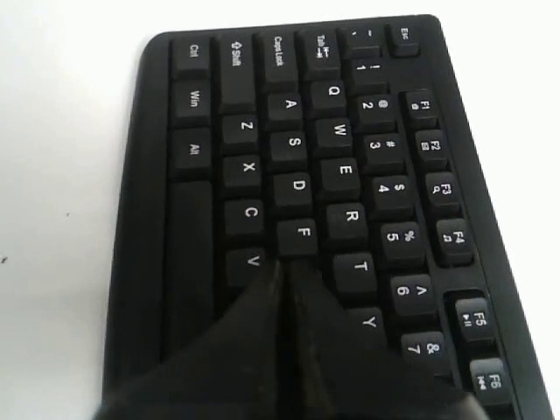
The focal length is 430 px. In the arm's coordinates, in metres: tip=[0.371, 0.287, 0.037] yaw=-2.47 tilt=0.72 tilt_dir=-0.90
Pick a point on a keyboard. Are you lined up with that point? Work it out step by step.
Keyboard: pixel (313, 142)
Where the gripper would land if lowered vertically: (281, 320)
Error right in the picture ≈ 0.012 m
Error up in the picture ≈ 0.070 m
Picture right, in the arm's axes = (cos(yaw), sin(yaw)) = (cos(-2.47), sin(-2.47)) = (-0.783, -0.622)
Picture up, in the arm's axes = (-sin(yaw), cos(yaw)) = (0.622, -0.783)
Move = error right × picture right + error up × picture up = 0.012 × (-0.783, -0.622) + 0.070 × (0.622, -0.783) = (0.034, -0.062) m
Target = tip + move = (0.371, 0.287) + (0.034, -0.062) = (0.405, 0.225) m
Distance to move = √(0.034² + (-0.062)²) = 0.071 m
Lined up (within 0.02 m)? 0.071 ≥ 0.02, so no
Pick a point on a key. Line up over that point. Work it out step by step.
Key: pixel (191, 144)
Where the gripper would land if lowered vertically: (281, 320)
Error right in the picture ≈ -0.037 m
Error up in the picture ≈ 0.068 m
Picture right, in the arm's axes = (cos(yaw), sin(yaw)) = (cos(-2.47), sin(-2.47)) = (-0.783, -0.622)
Picture up, in the arm's axes = (-sin(yaw), cos(yaw)) = (0.622, -0.783)
Move = error right × picture right + error up × picture up = -0.037 × (-0.783, -0.622) + 0.068 × (0.622, -0.783) = (0.071, -0.030) m
Target = tip + move = (0.371, 0.287) + (0.071, -0.030) = (0.442, 0.257) m
Distance to move = √(0.071² + (-0.030)²) = 0.077 m
Lined up already (within 0.02 m)? 0.077 ≥ 0.02, so no
